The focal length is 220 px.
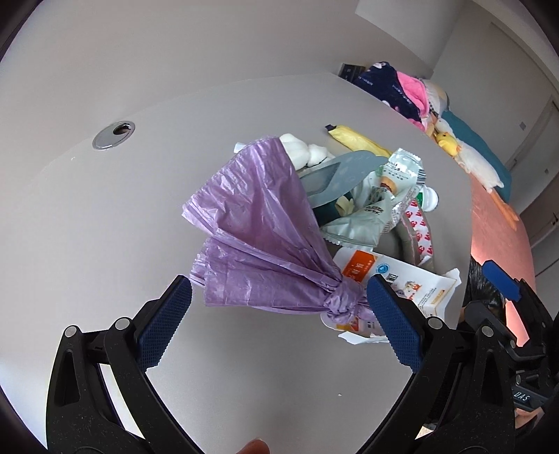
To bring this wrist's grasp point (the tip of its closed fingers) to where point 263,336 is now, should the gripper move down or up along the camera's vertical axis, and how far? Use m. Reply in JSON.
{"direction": "down", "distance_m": 0.043}

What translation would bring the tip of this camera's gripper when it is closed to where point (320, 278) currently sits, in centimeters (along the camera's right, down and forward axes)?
(2.2, -0.5, -1.8)

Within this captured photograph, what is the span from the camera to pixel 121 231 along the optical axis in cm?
14.7

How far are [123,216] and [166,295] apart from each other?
11.8 cm

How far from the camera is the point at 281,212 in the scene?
0.358 ft

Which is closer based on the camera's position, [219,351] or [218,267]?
[218,267]

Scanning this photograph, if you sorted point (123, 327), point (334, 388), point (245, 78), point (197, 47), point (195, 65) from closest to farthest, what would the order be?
1. point (123, 327)
2. point (334, 388)
3. point (197, 47)
4. point (195, 65)
5. point (245, 78)

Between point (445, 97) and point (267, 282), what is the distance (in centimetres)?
231.7

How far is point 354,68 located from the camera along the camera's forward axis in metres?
0.557

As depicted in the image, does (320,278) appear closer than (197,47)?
Yes

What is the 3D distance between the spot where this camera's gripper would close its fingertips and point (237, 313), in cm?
4.1

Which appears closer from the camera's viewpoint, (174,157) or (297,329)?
(297,329)

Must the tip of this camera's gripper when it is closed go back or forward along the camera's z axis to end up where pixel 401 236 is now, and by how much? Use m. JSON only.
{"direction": "forward", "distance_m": 0.054}

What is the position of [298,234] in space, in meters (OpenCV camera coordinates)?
(0.009, 0.006, 0.111)

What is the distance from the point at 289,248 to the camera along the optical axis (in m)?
0.110

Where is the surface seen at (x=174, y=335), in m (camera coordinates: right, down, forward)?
(-0.071, 0.076, 0.118)

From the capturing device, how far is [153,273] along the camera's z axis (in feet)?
0.449

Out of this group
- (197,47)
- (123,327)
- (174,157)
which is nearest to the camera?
(123,327)

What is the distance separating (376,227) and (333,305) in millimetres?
53

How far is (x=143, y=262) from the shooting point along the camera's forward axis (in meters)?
0.139

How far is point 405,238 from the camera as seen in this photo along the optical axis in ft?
0.596

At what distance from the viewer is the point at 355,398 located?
0.115m

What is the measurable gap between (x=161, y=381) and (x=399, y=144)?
0.455 metres

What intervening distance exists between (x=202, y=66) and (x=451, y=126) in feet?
6.268

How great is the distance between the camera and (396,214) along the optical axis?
15.4 cm

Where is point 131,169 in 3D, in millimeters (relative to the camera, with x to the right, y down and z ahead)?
(-155, -55, 182)

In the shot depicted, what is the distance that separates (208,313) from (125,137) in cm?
23.5
